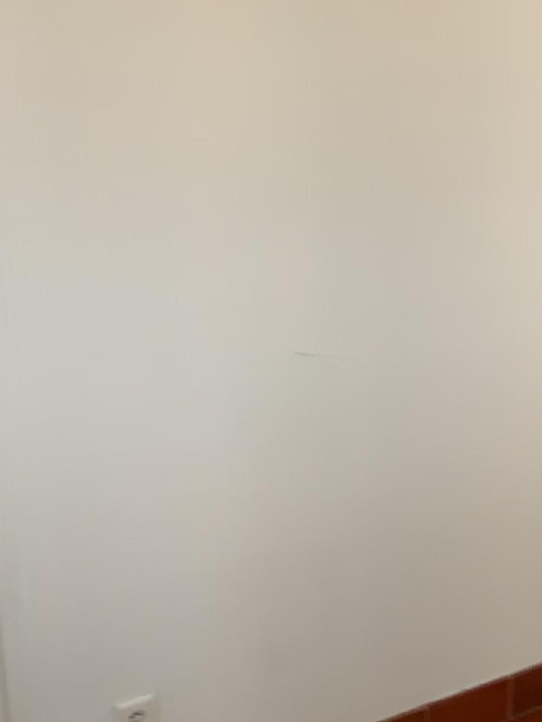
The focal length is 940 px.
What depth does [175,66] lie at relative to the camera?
1.65 meters

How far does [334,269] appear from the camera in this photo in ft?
6.29

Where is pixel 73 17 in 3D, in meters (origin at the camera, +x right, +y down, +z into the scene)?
(-0.34, -0.58, 1.56)

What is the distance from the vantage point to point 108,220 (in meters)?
1.68

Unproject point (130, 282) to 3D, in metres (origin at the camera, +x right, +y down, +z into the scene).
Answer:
(-0.26, -0.15, 1.73)

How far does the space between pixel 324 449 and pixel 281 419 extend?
0.45ft

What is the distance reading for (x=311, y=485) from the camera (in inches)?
80.1

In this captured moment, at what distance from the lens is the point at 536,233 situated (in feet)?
6.99

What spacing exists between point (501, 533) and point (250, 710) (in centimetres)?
72

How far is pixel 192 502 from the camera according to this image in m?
1.92

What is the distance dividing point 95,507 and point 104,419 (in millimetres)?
176

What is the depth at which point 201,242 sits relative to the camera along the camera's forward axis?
177 centimetres

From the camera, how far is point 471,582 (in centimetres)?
232

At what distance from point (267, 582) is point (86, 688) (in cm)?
42

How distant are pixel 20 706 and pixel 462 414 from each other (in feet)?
3.63

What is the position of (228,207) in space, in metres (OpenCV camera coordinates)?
(-0.08, -0.29, 1.78)

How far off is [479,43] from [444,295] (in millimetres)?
544

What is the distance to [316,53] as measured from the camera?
177 cm
